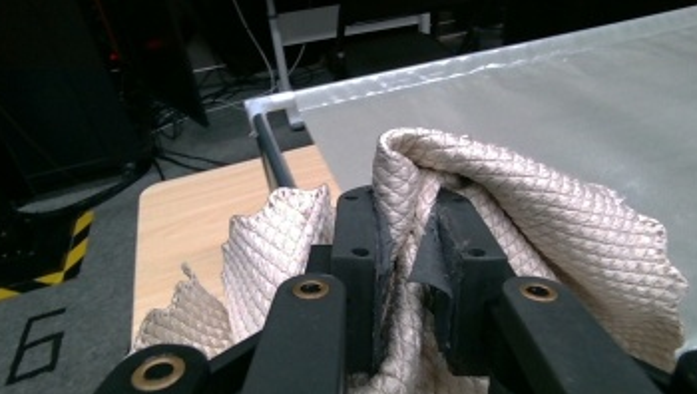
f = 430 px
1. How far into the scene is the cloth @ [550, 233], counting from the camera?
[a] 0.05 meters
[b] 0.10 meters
[b]
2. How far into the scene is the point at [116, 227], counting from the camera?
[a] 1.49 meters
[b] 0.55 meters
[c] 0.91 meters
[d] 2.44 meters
[a]
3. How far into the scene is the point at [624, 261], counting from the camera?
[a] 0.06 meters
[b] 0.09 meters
[b]
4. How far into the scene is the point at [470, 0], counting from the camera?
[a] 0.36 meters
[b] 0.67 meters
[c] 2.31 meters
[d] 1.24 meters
[d]
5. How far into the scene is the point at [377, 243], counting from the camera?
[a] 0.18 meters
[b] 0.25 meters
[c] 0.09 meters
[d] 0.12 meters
[c]
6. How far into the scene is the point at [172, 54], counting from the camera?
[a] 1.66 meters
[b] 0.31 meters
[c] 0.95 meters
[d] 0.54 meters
[a]
